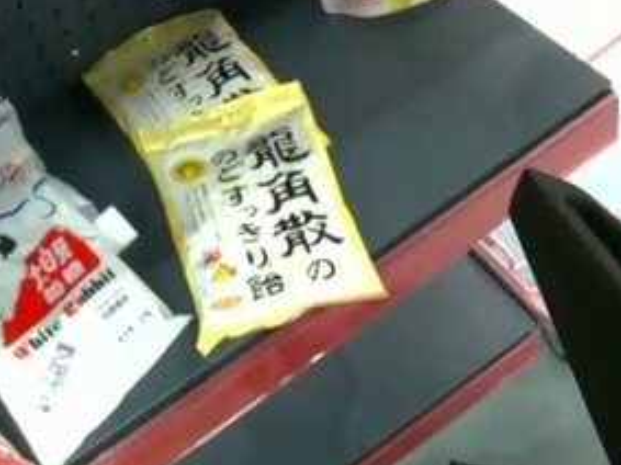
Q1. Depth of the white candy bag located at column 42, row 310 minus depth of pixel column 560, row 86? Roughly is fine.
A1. -0.13 m

